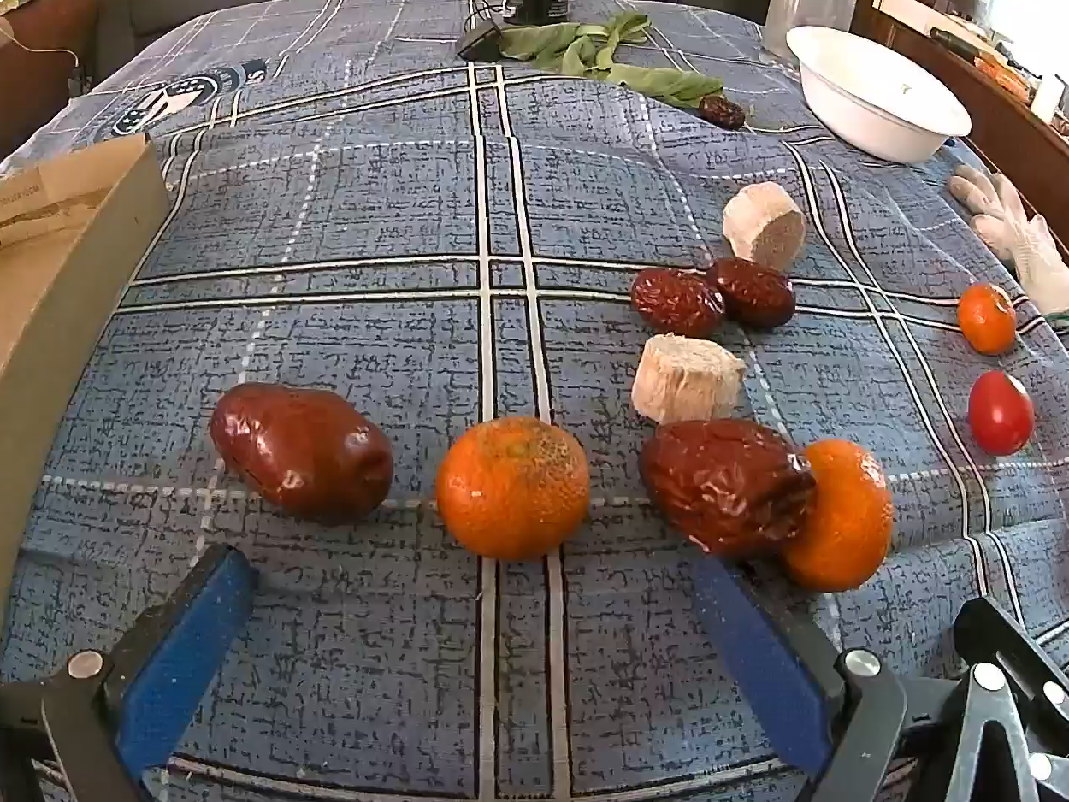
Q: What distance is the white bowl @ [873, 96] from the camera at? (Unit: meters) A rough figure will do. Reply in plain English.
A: The depth of the white bowl @ [873, 96] is 0.27 meters.
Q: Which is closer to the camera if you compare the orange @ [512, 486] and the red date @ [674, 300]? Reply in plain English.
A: Between the red date @ [674, 300] and the orange @ [512, 486], the nearer to the camera turns out to be the orange.
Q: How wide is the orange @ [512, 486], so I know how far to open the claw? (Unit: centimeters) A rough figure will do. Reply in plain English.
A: The width of the orange @ [512, 486] is 3 centimeters.
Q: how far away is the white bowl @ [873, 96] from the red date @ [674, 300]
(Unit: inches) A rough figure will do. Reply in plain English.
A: As the crow flies, the red date @ [674, 300] to the white bowl @ [873, 96] is 14 inches.
